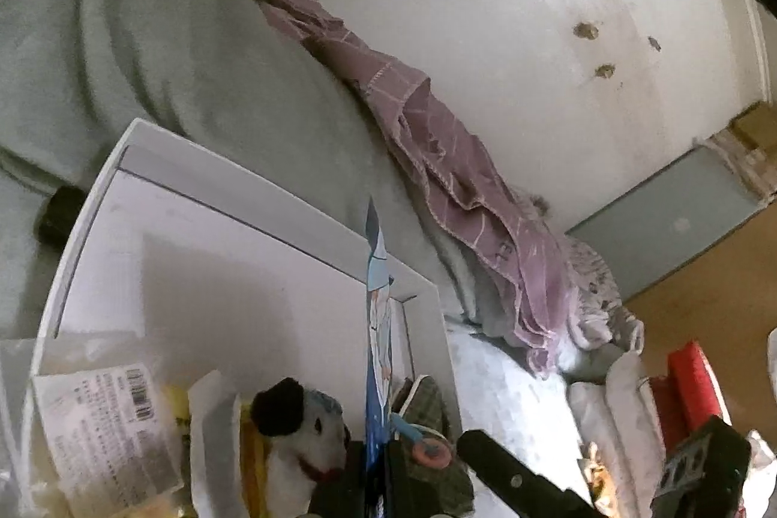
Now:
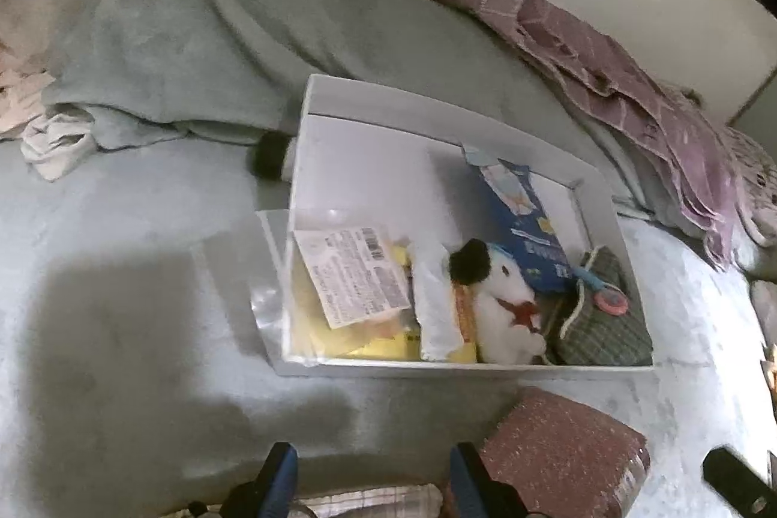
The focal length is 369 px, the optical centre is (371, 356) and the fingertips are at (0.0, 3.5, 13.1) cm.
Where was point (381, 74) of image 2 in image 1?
[218, 137]
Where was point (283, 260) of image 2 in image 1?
[20, 429]
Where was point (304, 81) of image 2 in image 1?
[124, 126]
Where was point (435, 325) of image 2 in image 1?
[214, 505]
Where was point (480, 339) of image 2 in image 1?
out of view
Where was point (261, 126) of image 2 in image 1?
[59, 176]
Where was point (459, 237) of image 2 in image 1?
[266, 372]
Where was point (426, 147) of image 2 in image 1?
[245, 240]
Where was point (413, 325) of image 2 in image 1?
[187, 506]
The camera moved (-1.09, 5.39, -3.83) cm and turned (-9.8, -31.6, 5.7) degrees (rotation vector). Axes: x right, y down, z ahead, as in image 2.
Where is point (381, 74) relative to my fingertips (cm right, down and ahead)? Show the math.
Same point in image 1: (218, 137)
Lens distortion: too large to triangulate
Estimated depth ≈ 20.0 cm
Right of the camera ≈ 0.7 cm
Down from the camera ≈ -19.4 cm
Offset = (right, down, depth) - fingertips = (0.7, -19.4, 20.0) - (0.0, 3.5, 13.1) = (0.7, -22.9, 6.9) cm
Would closing now pinch that exact spot? no
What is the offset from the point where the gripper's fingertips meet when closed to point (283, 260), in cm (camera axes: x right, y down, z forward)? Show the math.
Same point in image 1: (20, 429)
Lens distortion: too large to triangulate
Estimated depth ≈ 15.2 cm
Right of the camera ≈ -3.8 cm
Down from the camera ≈ -4.1 cm
Offset = (right, down, depth) - fingertips = (-3.8, -4.1, 15.2) - (0.0, 3.5, 13.1) = (-3.8, -7.6, 2.1) cm
Would closing now pinch that exact spot? no
